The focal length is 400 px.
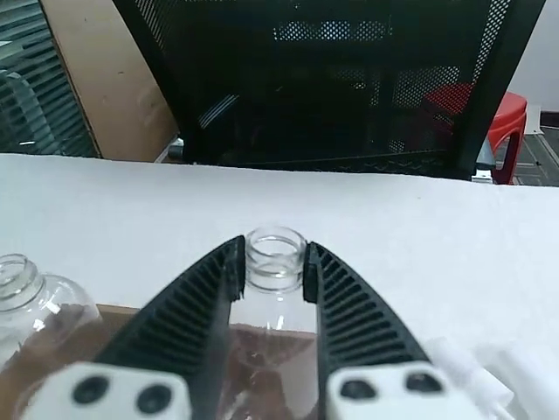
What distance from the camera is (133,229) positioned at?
1.160ft

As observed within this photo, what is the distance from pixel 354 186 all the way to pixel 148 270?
0.662 ft

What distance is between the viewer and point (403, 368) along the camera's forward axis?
0.080 metres

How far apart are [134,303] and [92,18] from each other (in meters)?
0.748

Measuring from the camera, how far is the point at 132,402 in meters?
0.071

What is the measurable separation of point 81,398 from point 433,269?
0.912 feet

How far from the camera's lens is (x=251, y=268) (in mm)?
136

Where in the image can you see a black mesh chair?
[332, 79]

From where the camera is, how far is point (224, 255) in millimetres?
130

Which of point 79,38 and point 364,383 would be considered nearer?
point 364,383

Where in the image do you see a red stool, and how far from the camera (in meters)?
(507, 115), 1.093 meters

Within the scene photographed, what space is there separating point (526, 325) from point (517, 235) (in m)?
0.094

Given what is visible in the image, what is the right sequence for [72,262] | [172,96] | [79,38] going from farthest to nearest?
[79,38] → [172,96] → [72,262]

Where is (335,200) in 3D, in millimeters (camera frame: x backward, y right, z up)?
(-369, 57, 4)

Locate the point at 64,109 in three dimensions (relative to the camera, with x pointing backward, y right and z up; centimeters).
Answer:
(-89.0, -46.9, 21.2)

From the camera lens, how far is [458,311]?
0.883ft

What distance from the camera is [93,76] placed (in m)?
0.848

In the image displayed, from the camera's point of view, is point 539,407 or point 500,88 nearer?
point 539,407

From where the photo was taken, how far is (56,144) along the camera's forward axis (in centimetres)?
92.6
